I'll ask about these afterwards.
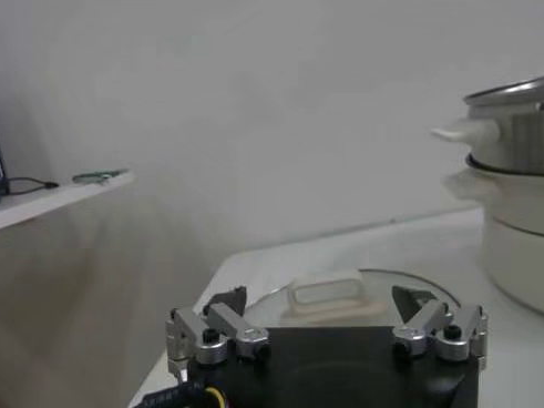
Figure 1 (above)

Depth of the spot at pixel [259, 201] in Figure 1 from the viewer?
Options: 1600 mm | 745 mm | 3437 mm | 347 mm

745 mm

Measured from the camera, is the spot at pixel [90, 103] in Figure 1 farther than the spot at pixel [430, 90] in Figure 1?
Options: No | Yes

Yes

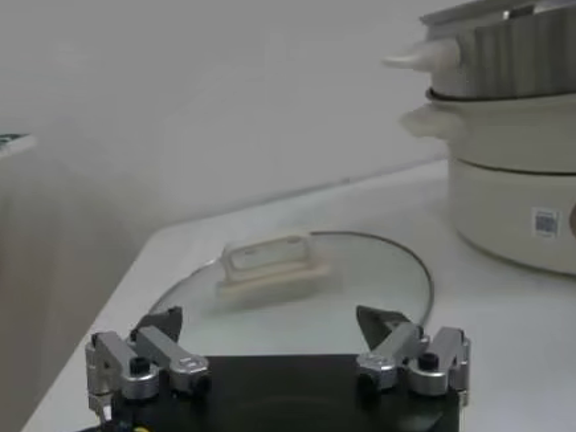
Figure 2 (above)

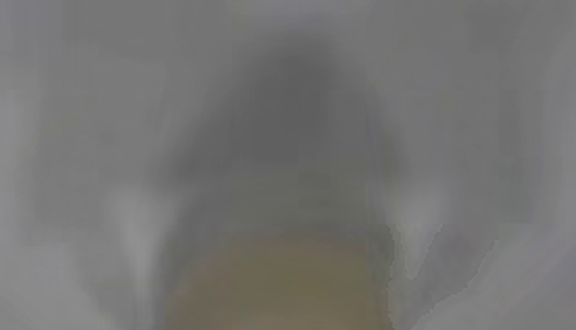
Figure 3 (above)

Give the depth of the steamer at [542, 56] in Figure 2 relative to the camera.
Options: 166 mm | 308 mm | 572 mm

308 mm

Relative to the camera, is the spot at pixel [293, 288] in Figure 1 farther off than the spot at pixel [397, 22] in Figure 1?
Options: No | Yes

No

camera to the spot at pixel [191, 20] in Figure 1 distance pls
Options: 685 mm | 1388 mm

685 mm

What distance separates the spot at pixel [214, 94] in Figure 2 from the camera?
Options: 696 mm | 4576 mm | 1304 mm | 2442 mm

696 mm

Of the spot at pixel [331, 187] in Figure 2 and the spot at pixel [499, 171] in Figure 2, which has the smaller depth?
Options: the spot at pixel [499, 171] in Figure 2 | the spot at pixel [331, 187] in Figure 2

the spot at pixel [499, 171] in Figure 2

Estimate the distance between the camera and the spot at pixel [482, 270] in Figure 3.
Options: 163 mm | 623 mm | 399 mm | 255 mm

255 mm

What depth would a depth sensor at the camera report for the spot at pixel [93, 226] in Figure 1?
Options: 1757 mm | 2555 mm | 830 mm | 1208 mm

830 mm

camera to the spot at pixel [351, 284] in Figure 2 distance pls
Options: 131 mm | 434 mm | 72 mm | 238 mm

434 mm

